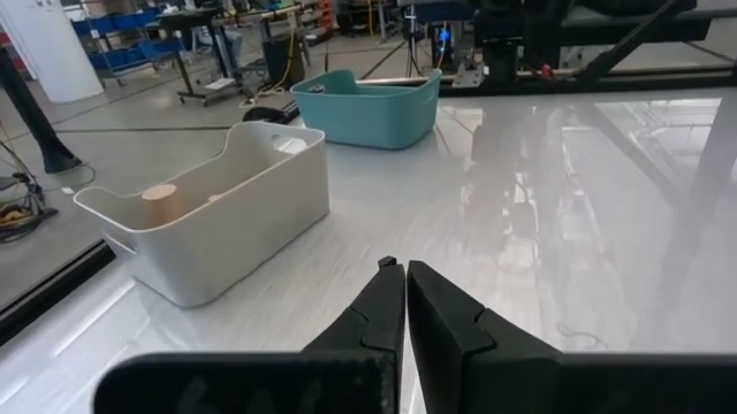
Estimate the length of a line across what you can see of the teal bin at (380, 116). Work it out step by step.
Physical size: about 20.1 cm
Edge pixels: (299, 109), (435, 109)
Size in the image = 435 - 299 = 136 px
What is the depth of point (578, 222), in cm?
34.0
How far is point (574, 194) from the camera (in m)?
0.372
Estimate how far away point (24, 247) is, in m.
2.030
